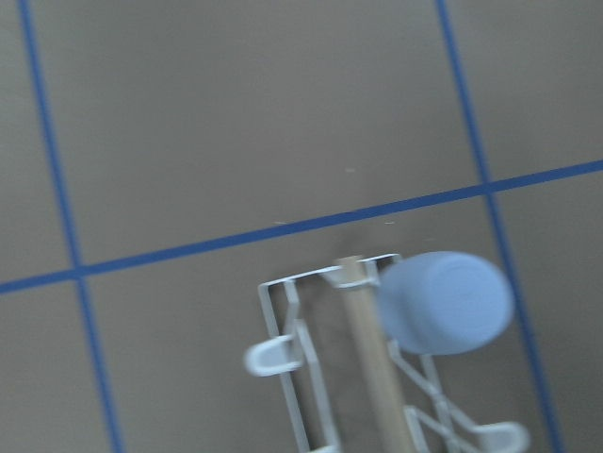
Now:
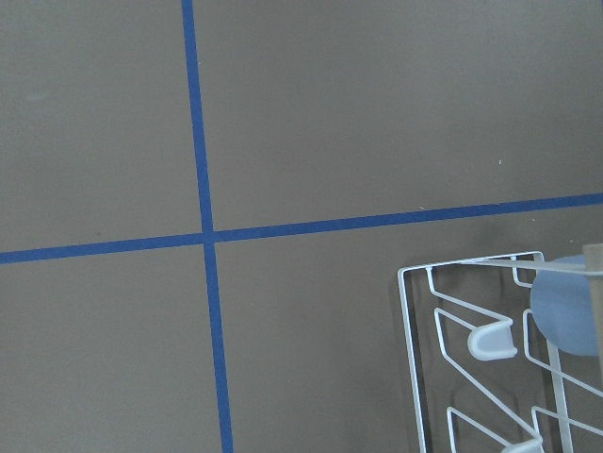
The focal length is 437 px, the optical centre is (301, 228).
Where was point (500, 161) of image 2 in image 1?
[352, 170]
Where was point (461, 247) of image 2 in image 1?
[322, 256]
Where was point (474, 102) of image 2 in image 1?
[322, 116]
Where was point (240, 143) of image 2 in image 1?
[101, 181]
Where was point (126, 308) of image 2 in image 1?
[9, 348]
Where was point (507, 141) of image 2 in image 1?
[357, 149]
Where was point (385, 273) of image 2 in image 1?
[251, 289]
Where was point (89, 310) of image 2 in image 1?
out of view
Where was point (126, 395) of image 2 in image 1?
[17, 430]
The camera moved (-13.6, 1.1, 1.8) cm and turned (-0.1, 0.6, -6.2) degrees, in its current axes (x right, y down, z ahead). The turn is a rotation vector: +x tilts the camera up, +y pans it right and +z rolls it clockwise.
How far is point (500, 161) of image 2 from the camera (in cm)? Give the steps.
Same point in image 1: (352, 170)
Lens distortion: small
With the camera's turn undone = (352, 170) rotated by (0.1, -0.6, 6.2) degrees = (353, 175)
Disparity in x = 353 - 500 = -147 px
Pixels from centre = 353 - 301 = 52 px
Depth = (focal length · move right - pixels from centre · move ahead) / disparity = (437 · (-13.6) - 52 · 1.8) / (-147) = (-5943.2 - 93.6) / (-147) = -6036.8 / (-147) = 41.1 cm
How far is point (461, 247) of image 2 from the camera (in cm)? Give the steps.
Same point in image 1: (322, 256)
Lens distortion: small
With the camera's turn undone = (322, 256) rotated by (0.1, -0.6, 6.2) degrees = (314, 257)
Disparity in x = 314 - 461 = -147 px
Pixels from centre = 314 - 301 = 13 px
Depth = (focal length · move right - pixels from centre · move ahead) / disparity = (437 · (-13.6) - 13 · 1.8) / (-147) = (-5943.2 - 23.4) / (-147) = -5966.6 / (-147) = 40.6 cm
